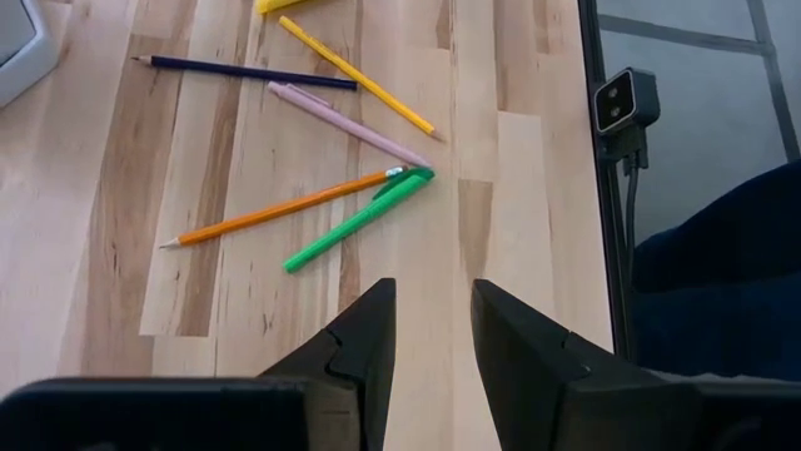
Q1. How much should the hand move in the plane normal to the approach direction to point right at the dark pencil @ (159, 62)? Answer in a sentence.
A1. The in-plane displacement from the gripper axis to the dark pencil @ (159, 62) amounts to 20.3 centimetres to the left and 7.1 centimetres up.

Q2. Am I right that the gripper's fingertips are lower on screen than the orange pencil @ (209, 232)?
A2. Yes.

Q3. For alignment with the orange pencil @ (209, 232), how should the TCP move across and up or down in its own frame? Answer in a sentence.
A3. To center the orange pencil @ (209, 232) on the tool axis, the gripper moves 15.2 centimetres to the left and 4.8 centimetres down.

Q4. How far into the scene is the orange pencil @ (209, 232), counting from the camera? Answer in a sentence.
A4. In camera coordinates, the orange pencil @ (209, 232) has a depth of 29.5 centimetres.

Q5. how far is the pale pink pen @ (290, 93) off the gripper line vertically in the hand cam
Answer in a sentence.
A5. The gripper's vertical error to the pale pink pen @ (290, 93), expressed in its own frame, is 4.7 centimetres up.

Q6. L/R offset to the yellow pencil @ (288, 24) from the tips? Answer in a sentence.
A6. The left-right offset of the yellow pencil @ (288, 24) with respect to the end effector is 11.0 centimetres to the left.

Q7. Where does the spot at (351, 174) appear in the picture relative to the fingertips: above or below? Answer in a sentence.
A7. In the picture, the spot at (351, 174) is above the fingertips.

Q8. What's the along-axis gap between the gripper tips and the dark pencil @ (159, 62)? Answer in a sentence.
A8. Counting only the direction the gripper points, the dark pencil @ (159, 62) is ahead of the jaw tips by 24.5 centimetres.

